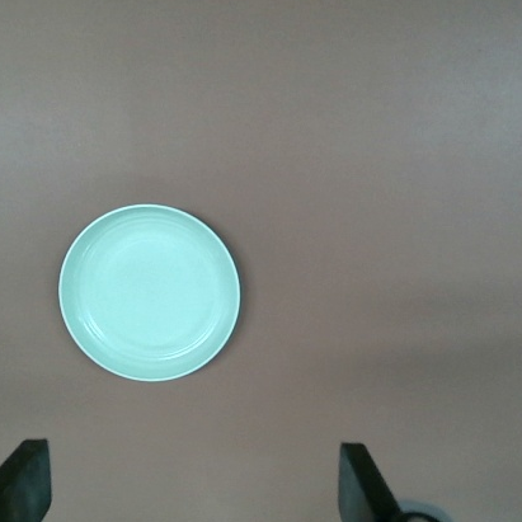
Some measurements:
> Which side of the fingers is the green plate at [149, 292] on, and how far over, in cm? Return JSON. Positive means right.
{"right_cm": -7.9}
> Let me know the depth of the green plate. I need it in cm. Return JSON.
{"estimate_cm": 56.1}
